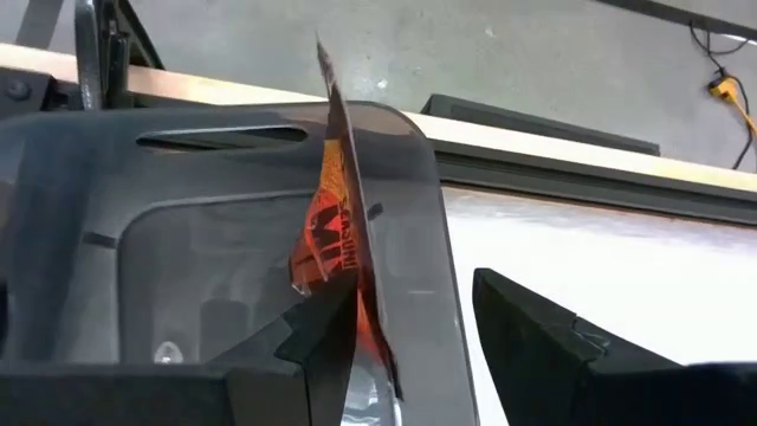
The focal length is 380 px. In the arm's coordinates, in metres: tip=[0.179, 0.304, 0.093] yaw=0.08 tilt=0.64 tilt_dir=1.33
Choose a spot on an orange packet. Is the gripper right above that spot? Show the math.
Orange packet: at (337, 241)
Where the gripper would land: (399, 288)
Gap right in the picture ≈ -0.021 m
Gap up in the picture ≈ 0.015 m
Picture right, in the arm's axes = (cos(yaw), sin(yaw)) = (cos(0.08), sin(0.08)) = (0.997, 0.080)
Picture up, in the arm's axes = (-sin(yaw), cos(yaw)) = (-0.080, 0.997)
Move = gap right × picture right + gap up × picture up = -0.021 × (0.997, 0.080) + 0.015 × (-0.080, 0.997) = (-0.022, 0.013) m
Target = tip + move = (0.179, 0.304) + (-0.022, 0.013) = (0.157, 0.317) m
Distance to move = √((-0.022)² + 0.013²) = 0.026 m
Lined up (within 0.02 m)? 0.026 ≥ 0.02, so no
